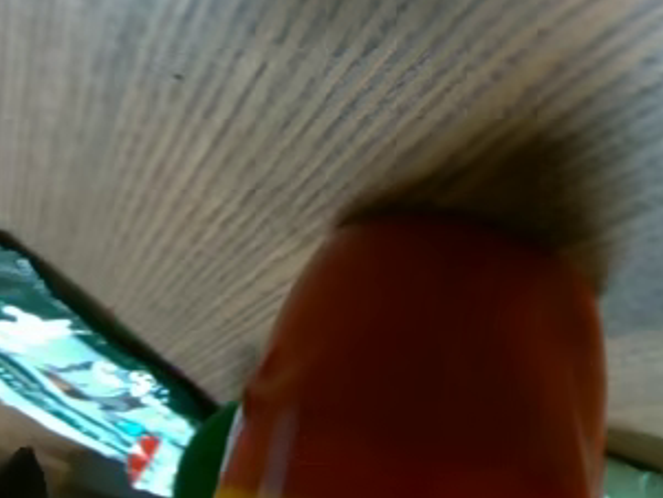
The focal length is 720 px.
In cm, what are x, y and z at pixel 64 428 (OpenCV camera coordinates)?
(-13.0, 8.8, 36.3)

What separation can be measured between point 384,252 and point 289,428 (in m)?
0.031

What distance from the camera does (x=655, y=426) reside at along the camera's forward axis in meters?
0.183

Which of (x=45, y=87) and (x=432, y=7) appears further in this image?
(x=45, y=87)

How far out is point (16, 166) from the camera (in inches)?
6.18

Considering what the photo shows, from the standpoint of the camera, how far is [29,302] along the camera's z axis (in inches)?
8.68

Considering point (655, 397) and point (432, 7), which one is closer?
point (432, 7)

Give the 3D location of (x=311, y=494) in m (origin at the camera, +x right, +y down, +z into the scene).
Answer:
(-0.002, 0.032, 0.095)

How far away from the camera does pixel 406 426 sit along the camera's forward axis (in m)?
0.094

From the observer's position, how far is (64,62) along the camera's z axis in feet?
0.385

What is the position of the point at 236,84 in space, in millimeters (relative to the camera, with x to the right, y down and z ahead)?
(-14, -25, 109)

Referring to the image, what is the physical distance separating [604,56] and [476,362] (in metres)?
0.044

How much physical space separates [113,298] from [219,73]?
12.7 cm

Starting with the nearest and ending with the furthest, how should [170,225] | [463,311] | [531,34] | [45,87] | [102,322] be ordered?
1. [531,34]
2. [463,311]
3. [45,87]
4. [170,225]
5. [102,322]

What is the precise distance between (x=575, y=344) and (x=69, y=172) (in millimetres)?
107

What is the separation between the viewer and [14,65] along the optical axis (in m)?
0.122

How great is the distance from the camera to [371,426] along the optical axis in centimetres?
9.5

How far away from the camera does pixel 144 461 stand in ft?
1.161

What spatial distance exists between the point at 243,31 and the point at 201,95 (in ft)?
0.062

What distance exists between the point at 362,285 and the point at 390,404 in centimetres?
2.0

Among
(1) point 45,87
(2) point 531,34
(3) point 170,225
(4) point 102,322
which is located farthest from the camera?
(4) point 102,322

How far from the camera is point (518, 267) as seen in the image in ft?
0.365

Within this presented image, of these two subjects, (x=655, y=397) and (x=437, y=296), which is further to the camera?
(x=655, y=397)
